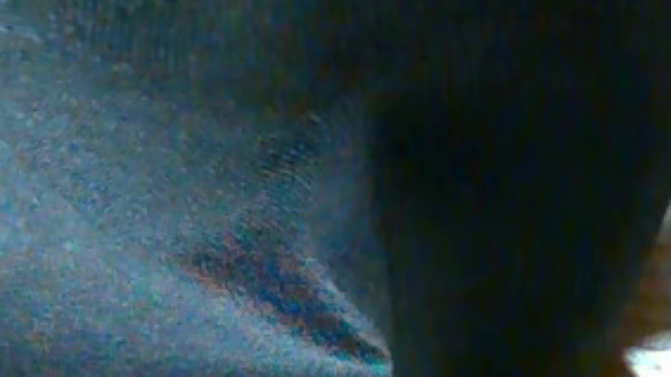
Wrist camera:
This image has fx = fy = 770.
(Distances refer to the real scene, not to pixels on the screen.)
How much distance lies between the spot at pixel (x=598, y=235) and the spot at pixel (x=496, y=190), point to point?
1.2 cm
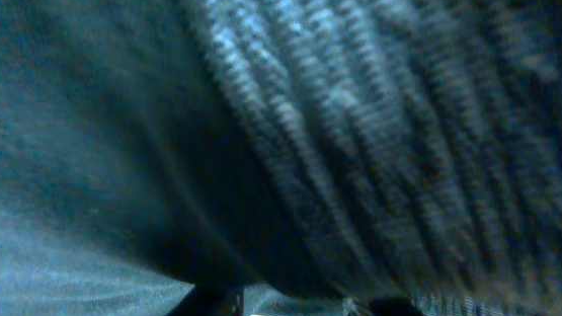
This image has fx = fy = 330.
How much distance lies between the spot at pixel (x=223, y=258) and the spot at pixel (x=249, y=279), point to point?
0.9 cm
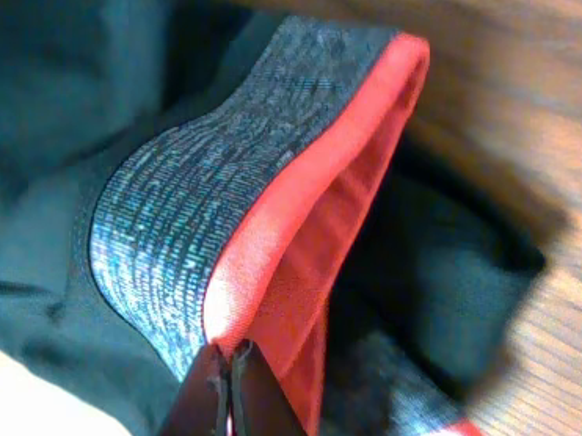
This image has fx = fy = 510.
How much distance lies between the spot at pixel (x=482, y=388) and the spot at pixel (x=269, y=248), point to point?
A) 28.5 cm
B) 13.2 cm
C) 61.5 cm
B)
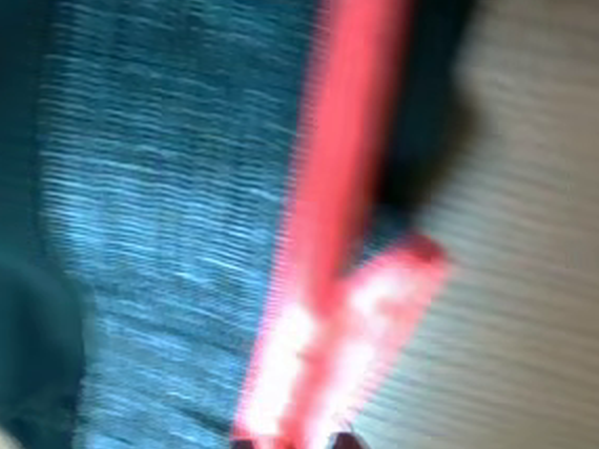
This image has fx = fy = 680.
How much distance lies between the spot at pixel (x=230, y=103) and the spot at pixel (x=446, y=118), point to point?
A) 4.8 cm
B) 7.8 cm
A)
